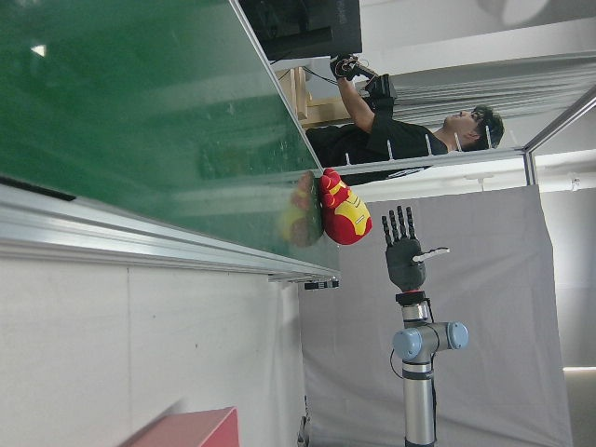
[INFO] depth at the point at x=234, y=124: 43.2 cm.
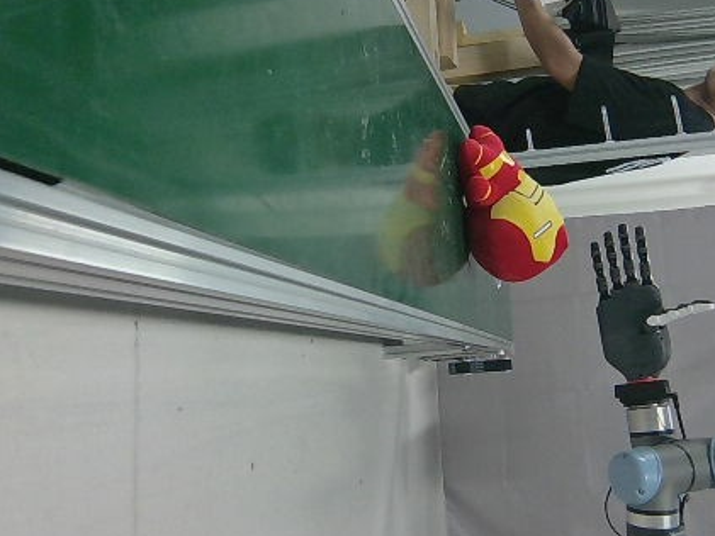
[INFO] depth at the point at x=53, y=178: 20.9 cm.
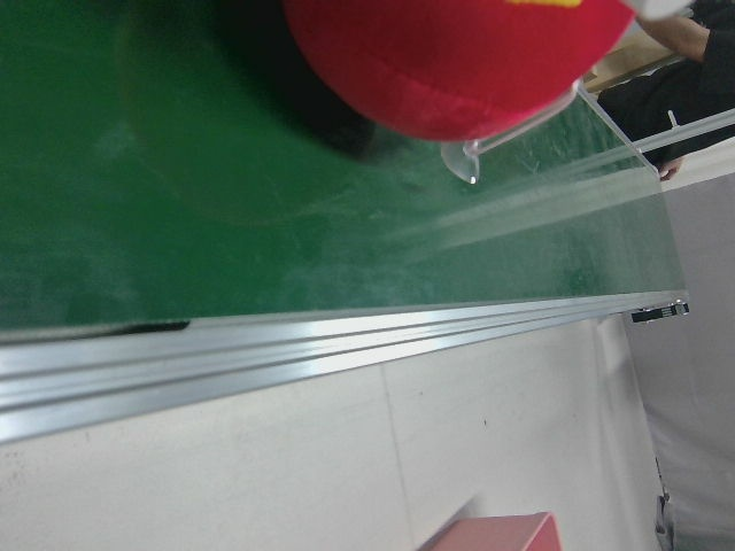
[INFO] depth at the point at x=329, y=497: 45.2 cm.
